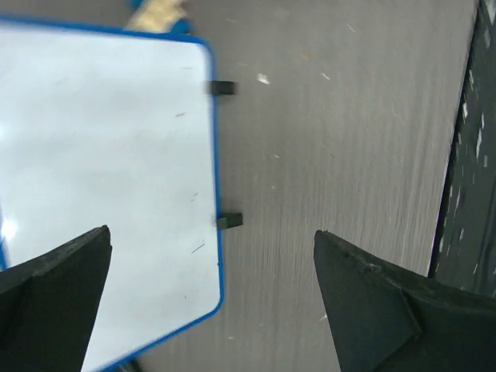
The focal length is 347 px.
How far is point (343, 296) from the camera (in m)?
0.113
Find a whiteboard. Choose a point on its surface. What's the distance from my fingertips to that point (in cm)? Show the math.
Where the fingertips would meet: at (210, 235), depth ≈ 14.9 cm
Whiteboard: at (93, 161), depth ≈ 28.5 cm
Ahead = object depth - fingertip depth = 28.5 - 14.9 = 13.6 cm
Right of the fingertips ≈ -9.9 cm
Down from the fingertips ≈ -4.5 cm
Total distance = sqrt(ahead^2 + right^2 + down^2) = sqrt(13.6^2 + (-9.9)^2 + (-4.5)^2) = 17.4 cm
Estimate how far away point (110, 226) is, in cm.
30.3
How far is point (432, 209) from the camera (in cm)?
36.2
